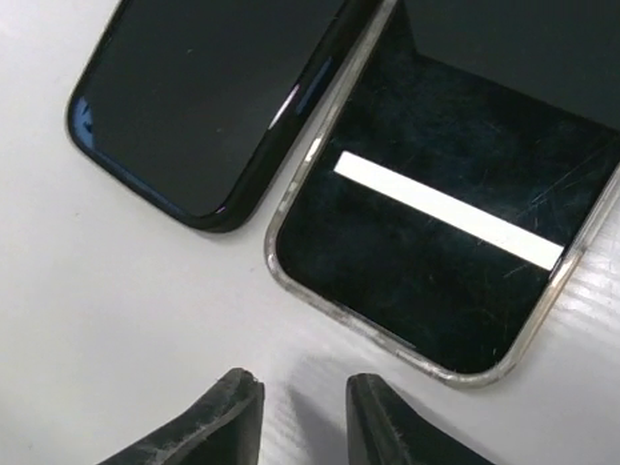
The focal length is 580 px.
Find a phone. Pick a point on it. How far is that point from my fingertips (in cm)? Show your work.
Where the fingertips would meet: pixel (303, 387), depth: about 14.9 cm
Phone: pixel (503, 99), depth: about 14.3 cm
Ahead = object depth - fingertip depth = 14.3 - 14.9 = -0.6 cm
Right of the fingertips: about 5.0 cm
Down from the fingertips: about -7.3 cm
Total distance = sqrt(ahead^2 + right^2 + down^2) = sqrt((-0.6)^2 + 5.0^2 + (-7.3)^2) = 8.9 cm
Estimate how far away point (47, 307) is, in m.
0.20
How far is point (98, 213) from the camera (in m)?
0.19
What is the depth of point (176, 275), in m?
0.18
